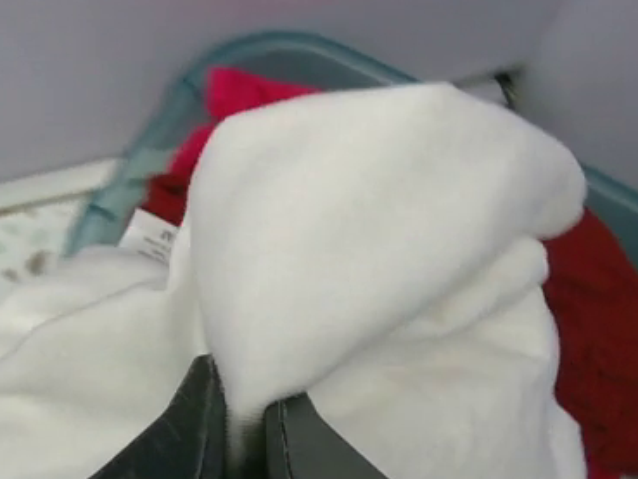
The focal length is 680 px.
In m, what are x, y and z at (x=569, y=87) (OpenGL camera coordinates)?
(0.184, 0.111, -0.530)

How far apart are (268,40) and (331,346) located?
0.353 m

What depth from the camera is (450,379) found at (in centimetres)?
14.9

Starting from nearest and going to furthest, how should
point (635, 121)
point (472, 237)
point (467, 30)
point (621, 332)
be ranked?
point (472, 237), point (621, 332), point (635, 121), point (467, 30)

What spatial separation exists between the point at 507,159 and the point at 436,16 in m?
0.360

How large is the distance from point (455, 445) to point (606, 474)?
0.932 feet

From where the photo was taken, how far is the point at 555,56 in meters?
0.538

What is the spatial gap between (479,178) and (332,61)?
32.0cm

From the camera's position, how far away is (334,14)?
44.8 centimetres

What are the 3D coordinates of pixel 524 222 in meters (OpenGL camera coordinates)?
(0.045, 0.003, -0.155)

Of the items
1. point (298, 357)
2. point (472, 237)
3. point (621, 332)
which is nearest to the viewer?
point (298, 357)

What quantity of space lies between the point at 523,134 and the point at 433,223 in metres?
0.033

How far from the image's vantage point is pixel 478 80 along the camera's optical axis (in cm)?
57.1

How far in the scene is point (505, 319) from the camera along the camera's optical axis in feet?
0.525

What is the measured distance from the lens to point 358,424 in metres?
0.136

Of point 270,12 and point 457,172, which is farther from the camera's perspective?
point 270,12

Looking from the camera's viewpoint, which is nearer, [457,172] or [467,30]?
[457,172]

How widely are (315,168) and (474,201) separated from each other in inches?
1.32

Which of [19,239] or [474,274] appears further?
[19,239]

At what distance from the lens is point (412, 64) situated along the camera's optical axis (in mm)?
526

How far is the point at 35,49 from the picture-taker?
39.3cm

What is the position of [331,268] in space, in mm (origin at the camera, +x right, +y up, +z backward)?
(2, -6, -130)

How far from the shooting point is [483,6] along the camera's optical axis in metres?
0.488
